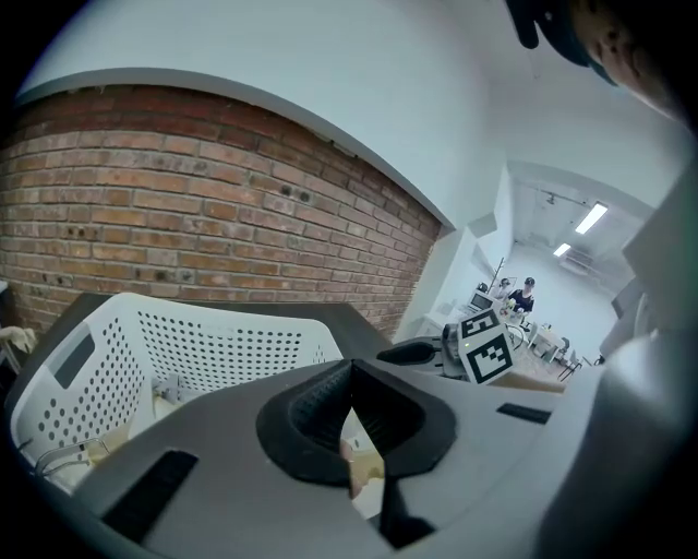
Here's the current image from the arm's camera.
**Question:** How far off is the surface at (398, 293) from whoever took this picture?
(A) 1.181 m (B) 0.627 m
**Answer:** A

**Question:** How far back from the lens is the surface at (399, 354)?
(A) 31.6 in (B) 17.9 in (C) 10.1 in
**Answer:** C

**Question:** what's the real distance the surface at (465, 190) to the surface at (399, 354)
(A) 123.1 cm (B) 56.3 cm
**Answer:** A

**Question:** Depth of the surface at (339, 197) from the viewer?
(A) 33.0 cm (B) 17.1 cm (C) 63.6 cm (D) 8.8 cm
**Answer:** C

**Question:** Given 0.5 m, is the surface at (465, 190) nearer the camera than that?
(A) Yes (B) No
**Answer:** B

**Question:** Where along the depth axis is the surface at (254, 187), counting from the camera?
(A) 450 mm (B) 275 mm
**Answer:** A

